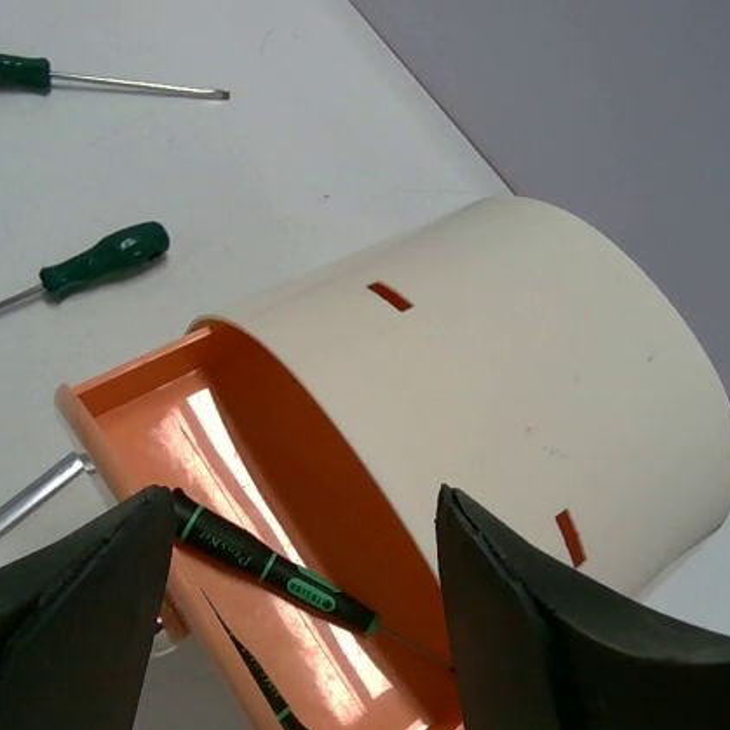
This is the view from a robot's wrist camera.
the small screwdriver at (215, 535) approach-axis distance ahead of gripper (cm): 5.7
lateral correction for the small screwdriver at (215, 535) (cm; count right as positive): -4.1
